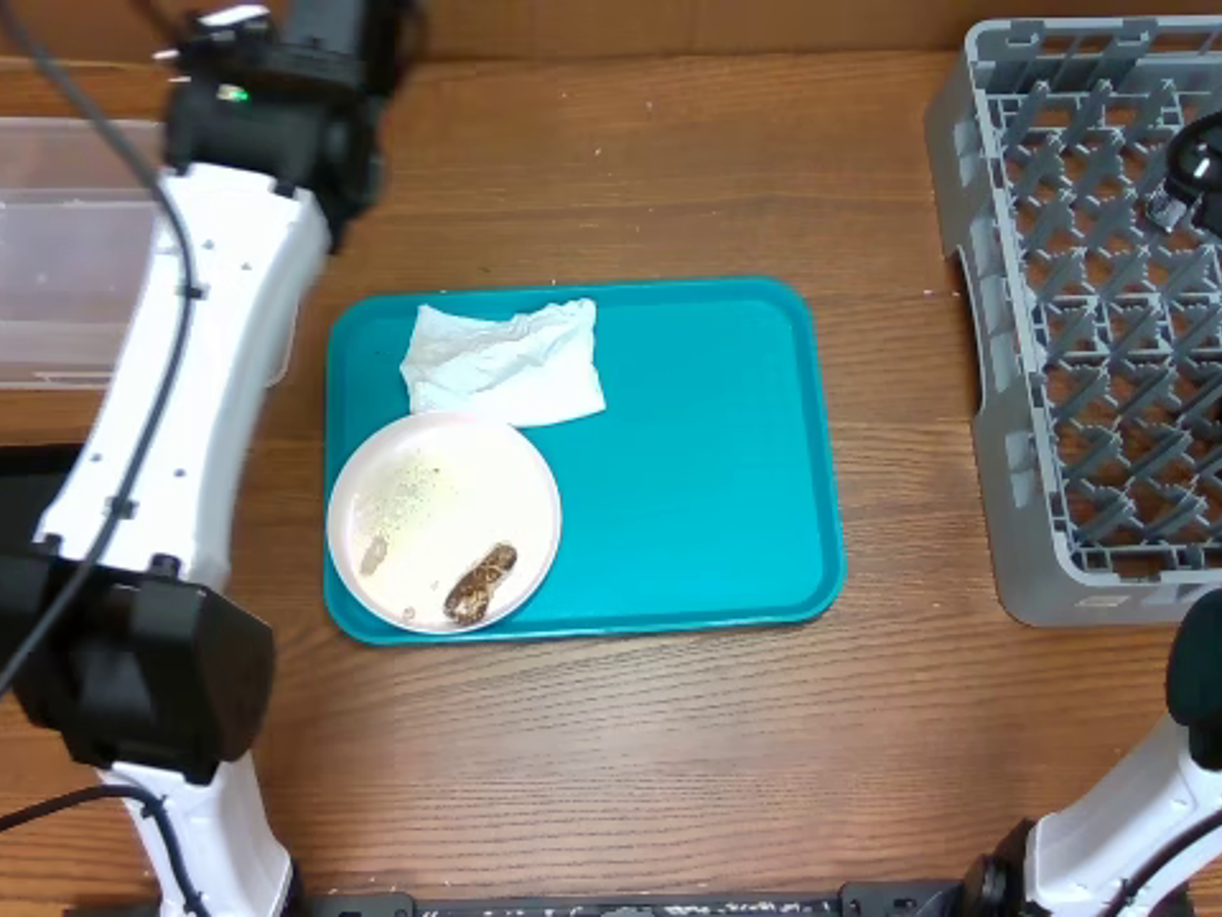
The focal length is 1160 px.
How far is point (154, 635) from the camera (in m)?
0.438
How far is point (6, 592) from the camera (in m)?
0.442
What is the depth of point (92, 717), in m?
0.495
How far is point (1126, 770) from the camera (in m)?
0.604
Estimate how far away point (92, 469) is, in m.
0.461
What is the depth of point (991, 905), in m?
0.700
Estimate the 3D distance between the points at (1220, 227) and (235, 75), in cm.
50.1
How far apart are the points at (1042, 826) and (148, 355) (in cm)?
56.0
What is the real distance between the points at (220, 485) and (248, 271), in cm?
9.0
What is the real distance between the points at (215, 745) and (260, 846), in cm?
18.9
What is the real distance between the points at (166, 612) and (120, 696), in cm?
7.7
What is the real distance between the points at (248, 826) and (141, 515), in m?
0.241
